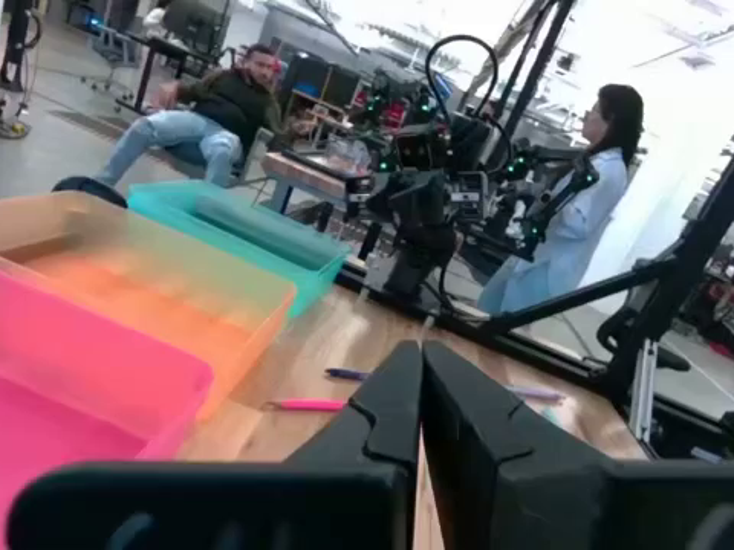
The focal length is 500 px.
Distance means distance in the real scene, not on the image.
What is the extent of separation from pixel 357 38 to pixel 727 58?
299.5cm

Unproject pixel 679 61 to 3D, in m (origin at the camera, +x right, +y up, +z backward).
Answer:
(2.570, 1.753, -3.962)

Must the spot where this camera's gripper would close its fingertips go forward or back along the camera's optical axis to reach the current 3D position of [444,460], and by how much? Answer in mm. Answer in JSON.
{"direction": "back", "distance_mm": 26}

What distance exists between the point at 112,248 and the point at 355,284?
351 millimetres

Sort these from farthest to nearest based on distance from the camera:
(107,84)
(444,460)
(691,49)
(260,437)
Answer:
1. (107,84)
2. (691,49)
3. (260,437)
4. (444,460)

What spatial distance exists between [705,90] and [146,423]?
480.2 cm

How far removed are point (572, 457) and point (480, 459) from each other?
1.2 cm

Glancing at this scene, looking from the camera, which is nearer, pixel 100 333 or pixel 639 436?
pixel 100 333

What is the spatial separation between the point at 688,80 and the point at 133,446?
15.966 feet

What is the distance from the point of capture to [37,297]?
0.33m

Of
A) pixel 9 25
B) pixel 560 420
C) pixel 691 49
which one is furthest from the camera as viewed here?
pixel 691 49

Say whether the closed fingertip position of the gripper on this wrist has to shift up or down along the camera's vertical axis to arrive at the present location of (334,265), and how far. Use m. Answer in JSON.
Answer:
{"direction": "up", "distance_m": 0.033}

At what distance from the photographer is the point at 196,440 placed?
351 mm

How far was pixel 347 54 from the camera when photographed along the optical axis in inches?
174.33

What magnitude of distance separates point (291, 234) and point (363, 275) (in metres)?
0.13

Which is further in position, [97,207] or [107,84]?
[107,84]

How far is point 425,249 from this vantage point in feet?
2.44

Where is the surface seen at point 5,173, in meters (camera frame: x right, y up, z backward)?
(-2.013, 0.567, -2.805)

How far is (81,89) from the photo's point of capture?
16.206ft

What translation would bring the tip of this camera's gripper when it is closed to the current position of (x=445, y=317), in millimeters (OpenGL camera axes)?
(106, -43, -638)

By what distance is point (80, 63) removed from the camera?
189.82 inches

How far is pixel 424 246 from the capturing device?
2.435 feet

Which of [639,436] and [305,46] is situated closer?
[639,436]

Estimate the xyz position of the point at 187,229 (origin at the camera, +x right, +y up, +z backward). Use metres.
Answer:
(-0.222, 0.056, -0.622)

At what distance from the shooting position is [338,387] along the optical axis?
0.49 m

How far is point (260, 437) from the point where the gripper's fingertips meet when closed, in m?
0.30

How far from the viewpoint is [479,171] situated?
0.62 m
